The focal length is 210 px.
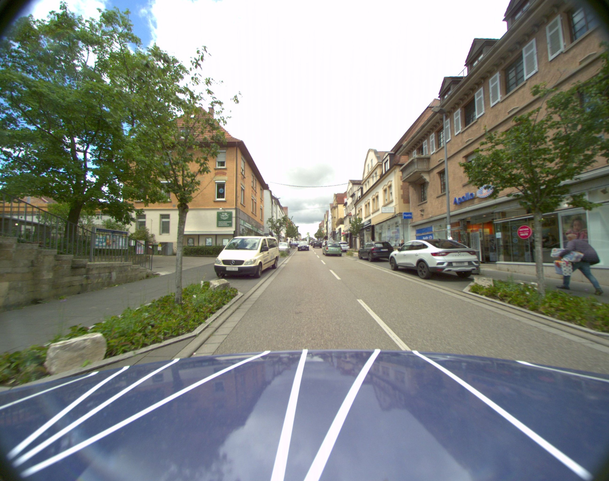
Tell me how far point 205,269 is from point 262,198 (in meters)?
22.5

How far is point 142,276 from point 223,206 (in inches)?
520

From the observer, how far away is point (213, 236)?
804 inches

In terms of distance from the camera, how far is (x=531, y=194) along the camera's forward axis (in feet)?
17.6

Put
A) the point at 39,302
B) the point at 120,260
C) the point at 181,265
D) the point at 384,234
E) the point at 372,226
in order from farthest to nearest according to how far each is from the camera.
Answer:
the point at 372,226
the point at 384,234
the point at 181,265
the point at 120,260
the point at 39,302

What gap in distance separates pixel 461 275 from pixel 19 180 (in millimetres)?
17950

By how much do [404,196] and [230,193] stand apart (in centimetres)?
1696

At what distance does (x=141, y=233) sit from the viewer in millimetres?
19330

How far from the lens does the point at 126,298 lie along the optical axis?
625 cm

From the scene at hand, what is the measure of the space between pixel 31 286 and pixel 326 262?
46.5ft

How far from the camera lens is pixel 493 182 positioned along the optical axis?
5.78 meters

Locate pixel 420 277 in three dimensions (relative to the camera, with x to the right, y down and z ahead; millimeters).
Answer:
(4585, 1388, 8513)

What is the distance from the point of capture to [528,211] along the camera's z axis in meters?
5.31

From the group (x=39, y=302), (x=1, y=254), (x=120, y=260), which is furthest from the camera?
(x=120, y=260)

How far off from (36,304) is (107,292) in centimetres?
180

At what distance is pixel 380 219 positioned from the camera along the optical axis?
26106mm

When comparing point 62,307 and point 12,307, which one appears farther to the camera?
point 62,307

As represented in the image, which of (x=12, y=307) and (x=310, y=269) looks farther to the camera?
(x=310, y=269)

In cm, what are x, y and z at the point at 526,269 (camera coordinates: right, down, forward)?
(914, 110, 884)

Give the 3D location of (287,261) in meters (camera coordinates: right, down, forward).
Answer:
(-1.62, 1.59, 18.77)

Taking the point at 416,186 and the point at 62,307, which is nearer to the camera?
the point at 62,307

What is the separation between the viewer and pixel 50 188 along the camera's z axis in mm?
9475

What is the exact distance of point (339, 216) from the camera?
60.9 meters
